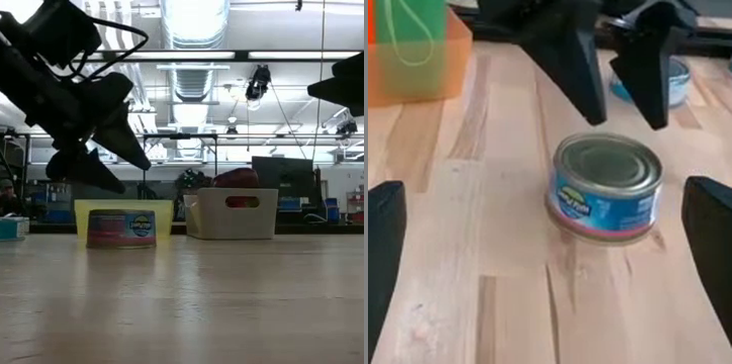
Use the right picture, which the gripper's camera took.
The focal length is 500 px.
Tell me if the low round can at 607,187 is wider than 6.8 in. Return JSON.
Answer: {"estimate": false}
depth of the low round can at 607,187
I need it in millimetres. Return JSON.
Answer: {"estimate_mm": 347}
